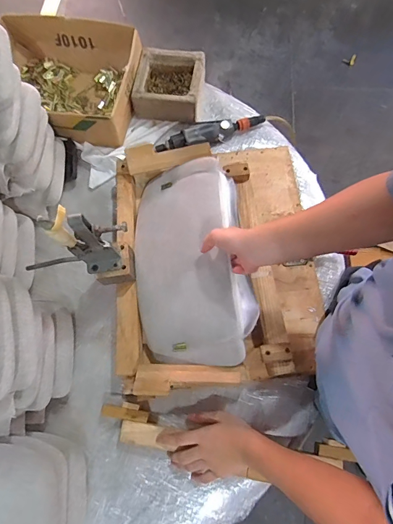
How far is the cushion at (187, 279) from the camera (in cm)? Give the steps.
Opposite edges: (172, 168), (208, 366)
Physical span ≈ 41.6 cm
Span in the image = sqrt((208 - 172)^2 + (366 - 168)^2) = 201 px
Focal length ≈ 350 px
Depth = focal length * physical span / span in the image = 350 * 41.6 / 201 = 72.4 cm
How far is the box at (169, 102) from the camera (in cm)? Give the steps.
Opposite edges: (169, 50), (169, 121)
Physical span ≈ 18.4 cm
Span in the image = 121 - 50 = 71 px
Depth = focal length * physical span / span in the image = 350 * 18.4 / 71 = 90.7 cm
